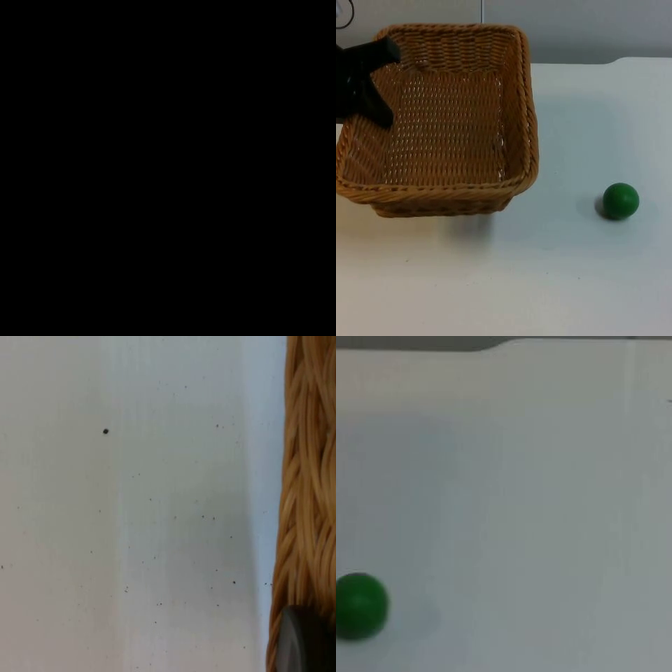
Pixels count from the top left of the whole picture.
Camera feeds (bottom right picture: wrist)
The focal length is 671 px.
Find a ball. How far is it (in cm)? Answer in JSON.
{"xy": [356, 607], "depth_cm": 44.9}
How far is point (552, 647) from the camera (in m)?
0.470
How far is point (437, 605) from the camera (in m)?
0.495
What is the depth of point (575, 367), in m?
0.704
